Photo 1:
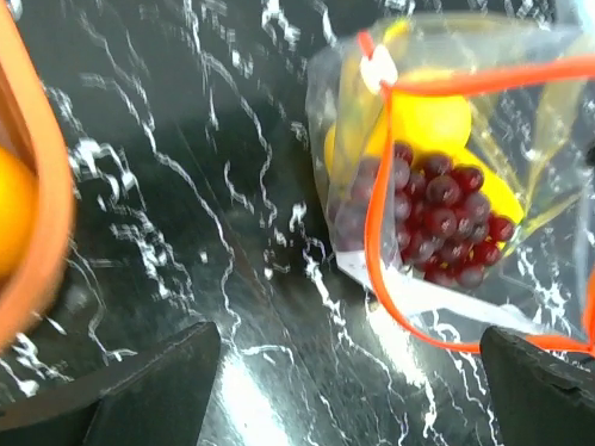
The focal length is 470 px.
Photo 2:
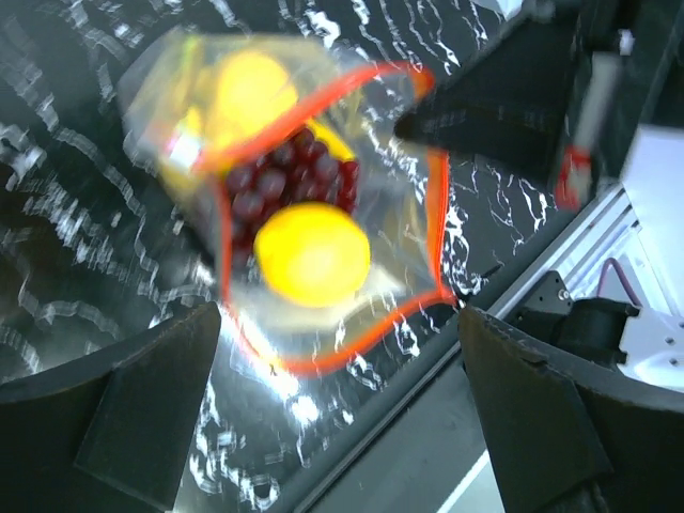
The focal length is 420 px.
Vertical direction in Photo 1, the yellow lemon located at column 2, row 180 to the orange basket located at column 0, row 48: up.
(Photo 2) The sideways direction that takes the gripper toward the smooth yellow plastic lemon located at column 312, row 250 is left.
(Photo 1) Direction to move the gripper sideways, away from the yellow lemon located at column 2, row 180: right.
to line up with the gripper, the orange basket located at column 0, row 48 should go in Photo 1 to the right.
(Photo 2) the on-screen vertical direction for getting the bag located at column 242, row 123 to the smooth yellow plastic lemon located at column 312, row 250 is down
